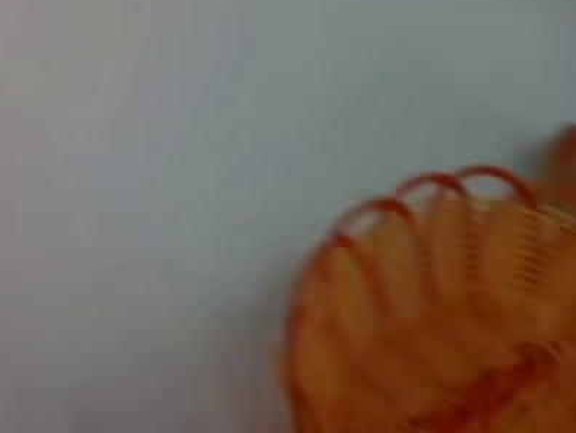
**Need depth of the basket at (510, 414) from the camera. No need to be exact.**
Looks like 29cm.

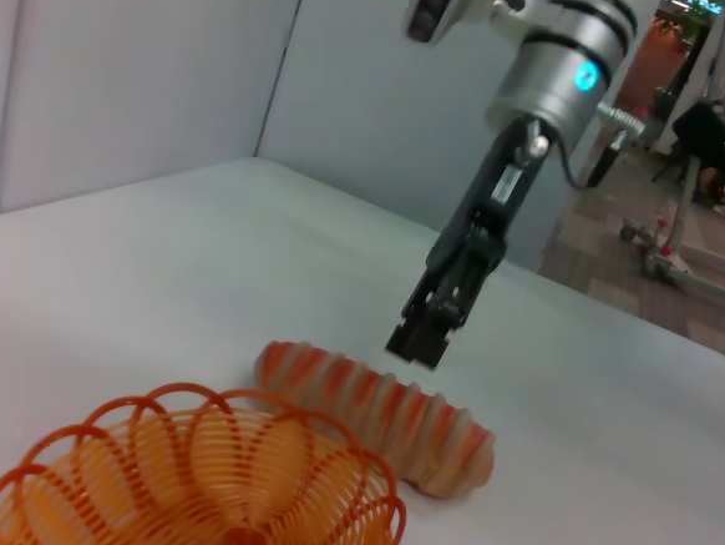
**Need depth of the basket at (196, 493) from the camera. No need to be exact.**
Looks like 32cm.

